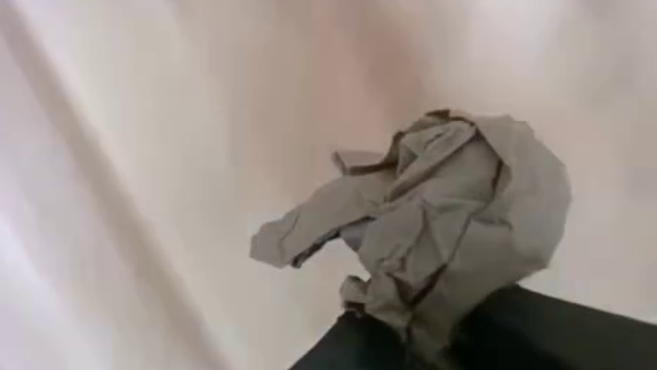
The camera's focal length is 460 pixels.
Is pixel x=256, y=299 further back in the scene than pixel x=424, y=57? True or false?
Answer:
true
For this image, determine the depth of pixel x=469, y=81. Give it in millimeters.
Answer:
around 140 millimetres
Find the distance between pixel x=196, y=114 and the camera. Give it in millimeters.
Answer:
around 153 millimetres
Could you estimate how far pixel x=255, y=96 is from the camera? Give it in millimeters.
Answer:
around 149 millimetres
Judge whether pixel x=158, y=111 lies more than 60 millimetres away from the camera. True or false?
Answer:
true
